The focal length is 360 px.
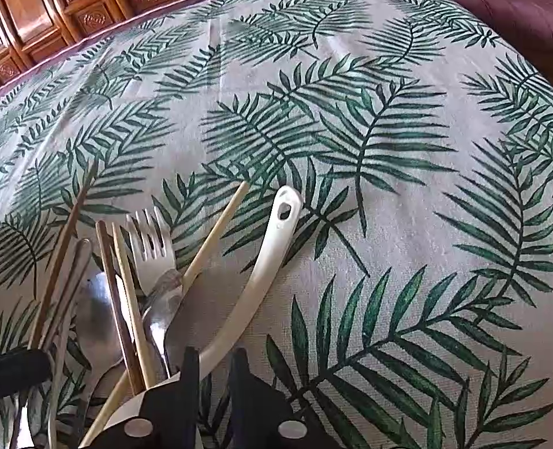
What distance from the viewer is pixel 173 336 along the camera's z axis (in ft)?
0.527

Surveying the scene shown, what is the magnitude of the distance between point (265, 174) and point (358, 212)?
62 millimetres

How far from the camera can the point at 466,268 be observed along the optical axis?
0.502 ft

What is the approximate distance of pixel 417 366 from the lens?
0.433ft

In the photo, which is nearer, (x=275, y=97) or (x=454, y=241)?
(x=454, y=241)

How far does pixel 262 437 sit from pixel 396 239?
0.404ft

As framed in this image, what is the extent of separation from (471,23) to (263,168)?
31.6cm

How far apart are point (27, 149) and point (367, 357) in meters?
0.408

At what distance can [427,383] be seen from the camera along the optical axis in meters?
0.126

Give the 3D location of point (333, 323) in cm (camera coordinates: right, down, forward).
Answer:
(2.6, 4.2, 15.1)

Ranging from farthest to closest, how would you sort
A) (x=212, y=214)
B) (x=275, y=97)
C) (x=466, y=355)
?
(x=275, y=97)
(x=212, y=214)
(x=466, y=355)

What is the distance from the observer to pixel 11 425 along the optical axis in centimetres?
13.9

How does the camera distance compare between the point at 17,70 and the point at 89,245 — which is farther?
the point at 17,70

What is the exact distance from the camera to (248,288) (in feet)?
0.549

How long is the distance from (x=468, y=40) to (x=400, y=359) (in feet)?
1.043

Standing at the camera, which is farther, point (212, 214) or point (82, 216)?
point (82, 216)

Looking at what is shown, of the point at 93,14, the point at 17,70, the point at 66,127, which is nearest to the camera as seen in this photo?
the point at 66,127

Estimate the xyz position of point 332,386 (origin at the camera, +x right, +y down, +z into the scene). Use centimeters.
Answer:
(2.5, 6.5, 13.4)

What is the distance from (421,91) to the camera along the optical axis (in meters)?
0.238

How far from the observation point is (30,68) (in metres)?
1.067

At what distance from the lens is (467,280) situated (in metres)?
0.149

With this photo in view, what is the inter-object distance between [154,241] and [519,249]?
198 mm

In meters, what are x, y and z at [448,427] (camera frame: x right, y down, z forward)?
(0.073, 0.076, 0.113)
